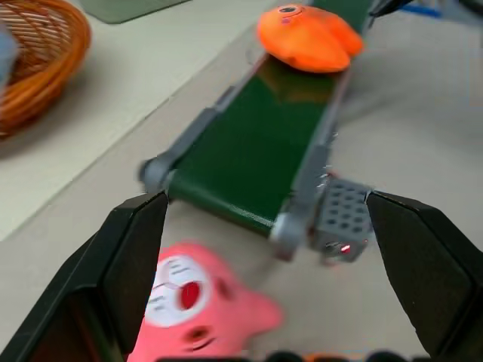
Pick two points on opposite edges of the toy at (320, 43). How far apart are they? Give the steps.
Real size ≈ 10.7 cm
Opposite edges: (259, 20), (354, 56)
Size in the image = √((354 − 259)² + (56 − 20)²) = 102 px
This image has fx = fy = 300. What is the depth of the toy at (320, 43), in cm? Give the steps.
Distance = focal length × real size ÷ size in the image = 300 × 10.7 ÷ 102 = 31.5 cm
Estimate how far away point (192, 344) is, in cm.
15.7
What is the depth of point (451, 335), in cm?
6.3
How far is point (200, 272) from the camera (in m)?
0.180
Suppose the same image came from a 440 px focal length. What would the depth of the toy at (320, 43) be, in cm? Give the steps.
Distance = focal length × real size ÷ size in the image = 440 × 10.7 ÷ 102 = 46.2 cm
